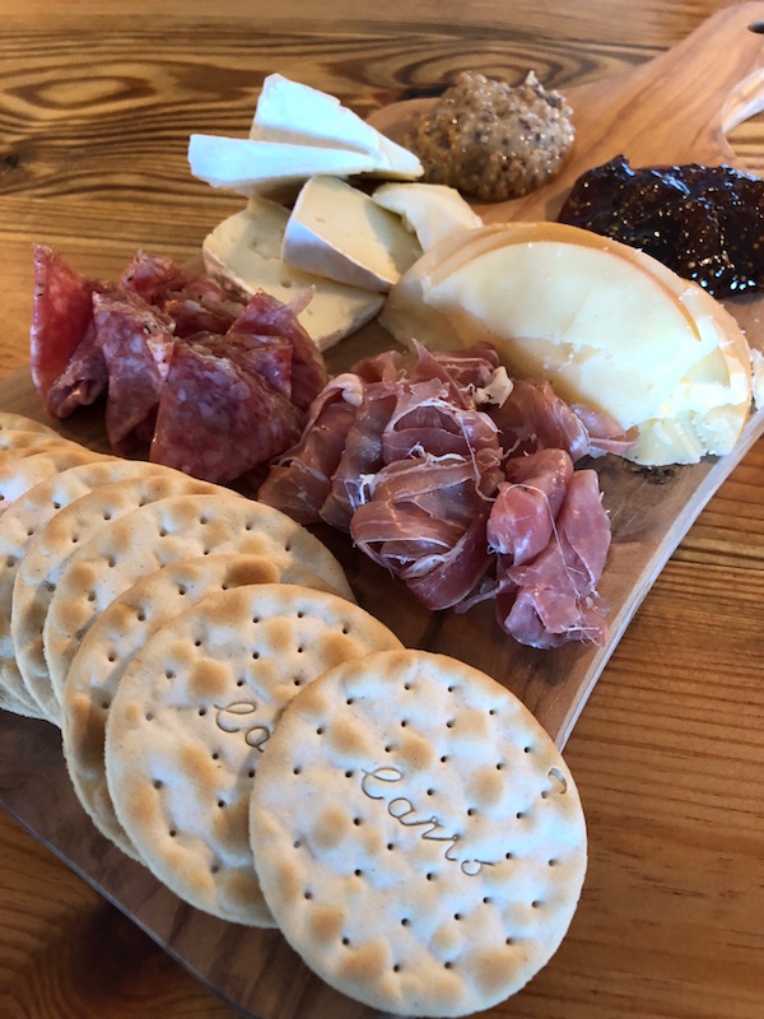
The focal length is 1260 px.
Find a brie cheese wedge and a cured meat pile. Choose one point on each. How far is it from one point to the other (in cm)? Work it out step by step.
Brie cheese wedge: at (266, 163), depth ≈ 35.9 cm
Cured meat pile: at (460, 487), depth ≈ 29.6 cm
Gap across the image ≈ 10.6 cm
Depth gap = 35.9 − 29.6 = 6.3 cm
Total distance = √(gap across the image² + depth gap²) = √(10.6² + 6.3²) = 12.3 cm
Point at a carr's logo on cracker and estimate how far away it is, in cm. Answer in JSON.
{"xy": [417, 818], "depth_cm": 24.6}
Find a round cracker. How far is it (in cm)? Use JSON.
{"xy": [217, 729], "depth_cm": 25.4}
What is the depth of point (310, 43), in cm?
47.8
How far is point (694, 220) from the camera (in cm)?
34.8
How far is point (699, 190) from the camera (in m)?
0.359
